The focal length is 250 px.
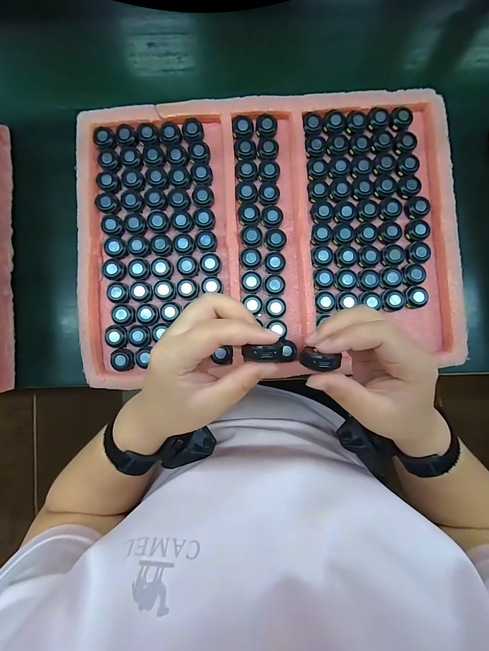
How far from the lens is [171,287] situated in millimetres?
341

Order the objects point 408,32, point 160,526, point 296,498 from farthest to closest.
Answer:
point 408,32 > point 296,498 > point 160,526

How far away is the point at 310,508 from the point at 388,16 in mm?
1341

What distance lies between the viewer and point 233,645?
0.145 meters

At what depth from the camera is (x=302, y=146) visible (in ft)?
1.152

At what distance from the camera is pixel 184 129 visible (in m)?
0.352

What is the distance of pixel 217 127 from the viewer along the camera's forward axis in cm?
35.5

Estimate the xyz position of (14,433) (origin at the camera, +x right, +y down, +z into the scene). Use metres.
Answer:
(-0.506, 0.239, 0.560)

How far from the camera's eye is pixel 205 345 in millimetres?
160

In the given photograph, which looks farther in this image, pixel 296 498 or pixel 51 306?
pixel 51 306

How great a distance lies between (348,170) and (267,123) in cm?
12.9

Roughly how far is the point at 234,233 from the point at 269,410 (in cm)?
25.3

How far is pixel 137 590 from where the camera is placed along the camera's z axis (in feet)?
0.510

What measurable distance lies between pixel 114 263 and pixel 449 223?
0.449 metres

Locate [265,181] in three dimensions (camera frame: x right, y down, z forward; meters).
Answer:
(0.029, -0.200, 0.353)

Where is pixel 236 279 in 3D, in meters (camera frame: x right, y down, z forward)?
(-0.010, -0.062, 0.341)

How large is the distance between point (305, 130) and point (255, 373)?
14.24 inches

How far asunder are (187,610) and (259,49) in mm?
1457

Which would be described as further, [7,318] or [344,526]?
[7,318]

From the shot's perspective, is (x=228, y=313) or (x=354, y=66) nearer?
(x=228, y=313)

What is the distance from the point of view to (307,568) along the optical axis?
183 mm

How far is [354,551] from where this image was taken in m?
0.189

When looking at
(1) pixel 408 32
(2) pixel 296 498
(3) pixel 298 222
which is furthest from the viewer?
(1) pixel 408 32
